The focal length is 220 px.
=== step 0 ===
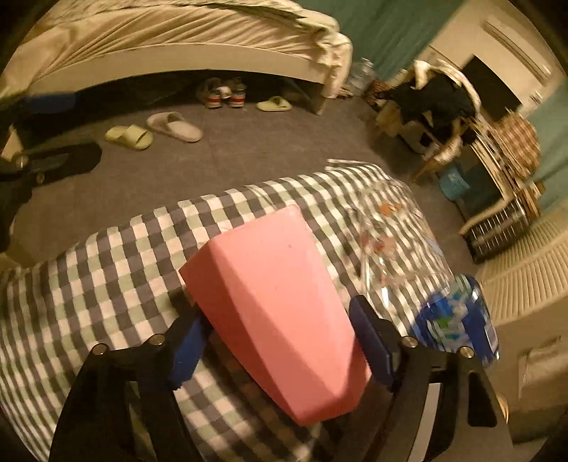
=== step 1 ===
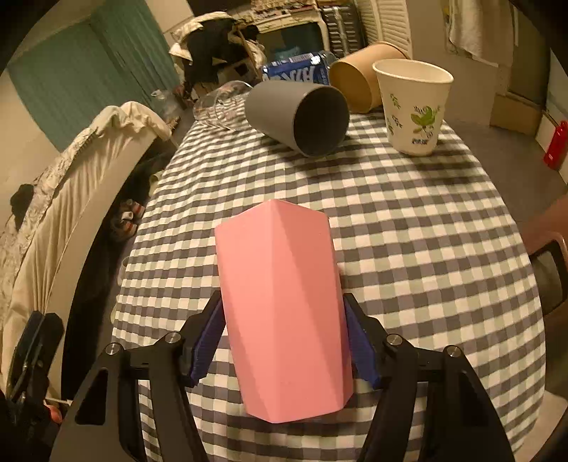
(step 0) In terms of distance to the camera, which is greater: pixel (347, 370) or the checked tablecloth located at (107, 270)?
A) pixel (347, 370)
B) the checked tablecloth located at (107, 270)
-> B) the checked tablecloth located at (107, 270)
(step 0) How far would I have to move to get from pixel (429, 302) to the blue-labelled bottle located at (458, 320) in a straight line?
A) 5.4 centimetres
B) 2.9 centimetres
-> A) 5.4 centimetres
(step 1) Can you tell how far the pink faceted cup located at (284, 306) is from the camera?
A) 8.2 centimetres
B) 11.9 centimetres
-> A) 8.2 centimetres
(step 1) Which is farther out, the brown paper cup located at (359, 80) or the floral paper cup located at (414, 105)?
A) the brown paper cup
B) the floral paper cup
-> A) the brown paper cup
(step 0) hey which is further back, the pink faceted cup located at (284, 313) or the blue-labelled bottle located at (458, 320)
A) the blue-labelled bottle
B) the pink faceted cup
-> A) the blue-labelled bottle
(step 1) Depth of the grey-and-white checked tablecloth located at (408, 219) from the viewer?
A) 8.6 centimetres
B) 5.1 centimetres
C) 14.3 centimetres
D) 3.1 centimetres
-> C) 14.3 centimetres
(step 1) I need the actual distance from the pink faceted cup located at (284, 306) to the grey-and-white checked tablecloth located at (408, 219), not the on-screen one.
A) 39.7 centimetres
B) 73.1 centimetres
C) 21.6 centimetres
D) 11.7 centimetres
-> D) 11.7 centimetres
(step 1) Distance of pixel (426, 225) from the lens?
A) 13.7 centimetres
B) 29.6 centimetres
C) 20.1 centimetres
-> A) 13.7 centimetres
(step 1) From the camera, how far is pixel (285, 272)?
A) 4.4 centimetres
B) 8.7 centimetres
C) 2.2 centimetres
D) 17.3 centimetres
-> B) 8.7 centimetres
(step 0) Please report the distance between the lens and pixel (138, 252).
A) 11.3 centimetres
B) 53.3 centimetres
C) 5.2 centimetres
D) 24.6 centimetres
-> A) 11.3 centimetres
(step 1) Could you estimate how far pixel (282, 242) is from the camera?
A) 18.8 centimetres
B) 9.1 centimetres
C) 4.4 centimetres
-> B) 9.1 centimetres
